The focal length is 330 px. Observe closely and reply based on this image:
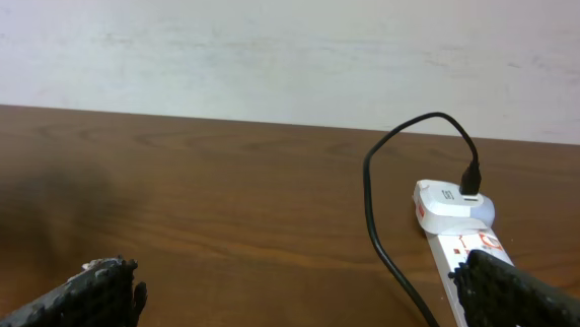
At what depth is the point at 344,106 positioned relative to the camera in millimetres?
607

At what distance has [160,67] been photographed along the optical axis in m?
0.618

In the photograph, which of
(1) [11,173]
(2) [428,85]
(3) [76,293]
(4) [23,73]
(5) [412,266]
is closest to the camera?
(3) [76,293]

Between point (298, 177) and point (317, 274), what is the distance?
0.176 m

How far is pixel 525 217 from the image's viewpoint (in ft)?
1.303

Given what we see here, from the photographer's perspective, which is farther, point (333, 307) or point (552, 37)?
point (552, 37)

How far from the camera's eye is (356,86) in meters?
0.586

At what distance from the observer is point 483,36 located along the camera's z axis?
0.519 m

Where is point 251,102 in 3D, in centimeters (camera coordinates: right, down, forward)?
(-7.2, -11.7, 62.7)

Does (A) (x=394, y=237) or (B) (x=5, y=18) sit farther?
(B) (x=5, y=18)

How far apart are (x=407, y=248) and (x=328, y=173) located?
0.544 ft

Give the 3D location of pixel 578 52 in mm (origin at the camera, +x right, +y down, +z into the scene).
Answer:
(451, -173, 511)

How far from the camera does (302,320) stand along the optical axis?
275mm

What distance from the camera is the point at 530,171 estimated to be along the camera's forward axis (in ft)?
1.595

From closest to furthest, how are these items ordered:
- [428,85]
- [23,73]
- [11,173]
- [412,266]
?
[412,266] → [11,173] → [428,85] → [23,73]

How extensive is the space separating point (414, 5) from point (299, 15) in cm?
18.0

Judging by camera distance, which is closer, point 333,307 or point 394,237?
point 333,307

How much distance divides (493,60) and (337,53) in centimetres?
25.3

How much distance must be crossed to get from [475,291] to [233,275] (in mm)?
261

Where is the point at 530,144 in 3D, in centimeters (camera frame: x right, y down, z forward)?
(41.8, -3.3, 56.7)

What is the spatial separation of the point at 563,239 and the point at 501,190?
9.4 cm

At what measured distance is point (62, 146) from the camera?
1.810 ft

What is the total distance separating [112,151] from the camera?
53.7 cm
